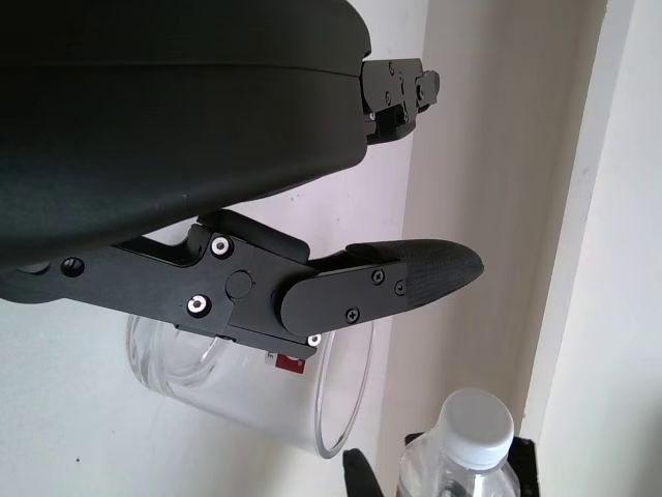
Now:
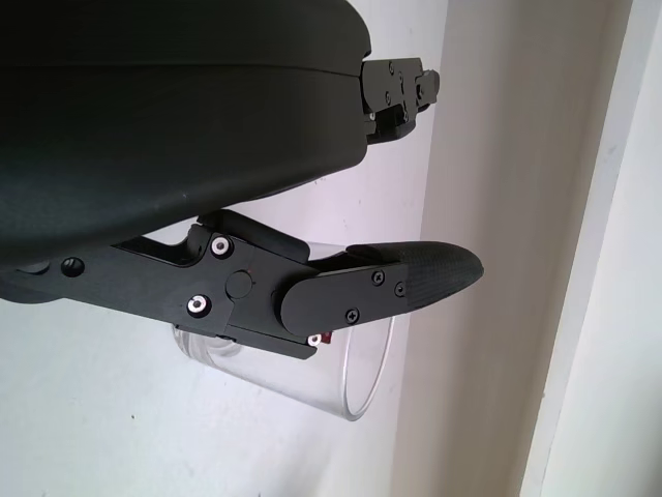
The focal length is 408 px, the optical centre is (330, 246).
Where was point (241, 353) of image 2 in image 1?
[208, 382]
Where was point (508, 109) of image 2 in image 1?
[483, 129]
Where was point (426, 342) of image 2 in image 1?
[408, 365]
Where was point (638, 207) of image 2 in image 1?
[612, 225]
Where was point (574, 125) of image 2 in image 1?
[547, 145]
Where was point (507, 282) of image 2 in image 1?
[487, 301]
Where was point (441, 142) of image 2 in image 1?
[418, 162]
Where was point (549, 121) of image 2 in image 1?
[523, 141]
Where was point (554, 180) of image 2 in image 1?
[531, 199]
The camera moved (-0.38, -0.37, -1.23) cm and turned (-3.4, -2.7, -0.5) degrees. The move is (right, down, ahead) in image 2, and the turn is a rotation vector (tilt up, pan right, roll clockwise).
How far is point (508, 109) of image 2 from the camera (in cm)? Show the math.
In image 1: (483, 129)
Lens distortion: small
Corrected for the turn = (483, 129) rotated by (3.4, 2.7, 0.5) degrees = (510, 101)
Shift in y = 101 − 109 = -8 px, too small to triangulate
Depth by eye ≈ 49.0 cm
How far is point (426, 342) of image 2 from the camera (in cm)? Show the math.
In image 1: (408, 365)
Lens distortion: small
Corrected for the turn = (408, 365) rotated by (3.4, 2.7, 0.5) degrees = (426, 341)
Shift in y = 341 − 342 = -1 px, too small to triangulate
Depth by eye ≈ 56.8 cm
